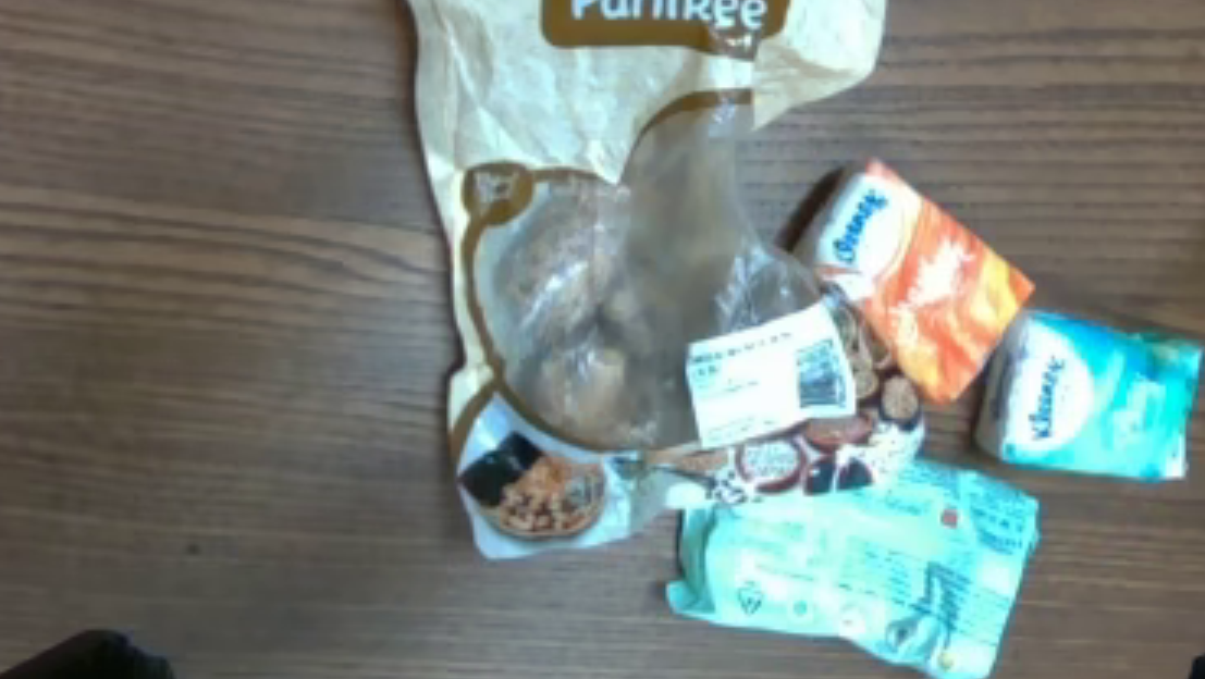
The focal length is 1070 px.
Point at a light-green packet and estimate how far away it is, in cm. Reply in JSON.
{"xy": [886, 566], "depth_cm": 34.5}
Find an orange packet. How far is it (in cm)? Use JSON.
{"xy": [935, 292], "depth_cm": 35.1}
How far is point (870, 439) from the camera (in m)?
0.329
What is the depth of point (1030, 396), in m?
0.360
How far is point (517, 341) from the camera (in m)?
0.320
